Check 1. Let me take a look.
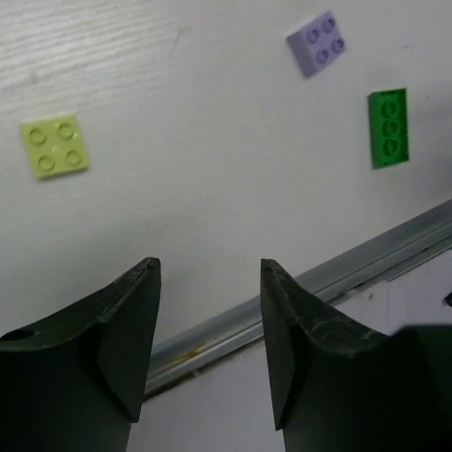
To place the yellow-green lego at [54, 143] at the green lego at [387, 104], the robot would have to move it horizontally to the right in the image.
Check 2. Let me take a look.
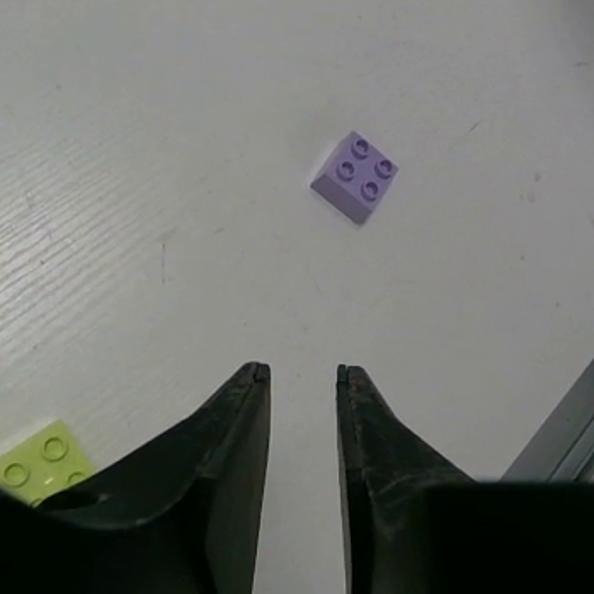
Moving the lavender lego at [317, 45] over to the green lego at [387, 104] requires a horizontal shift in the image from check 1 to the right.
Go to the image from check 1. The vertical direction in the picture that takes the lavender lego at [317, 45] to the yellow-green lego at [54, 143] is down.
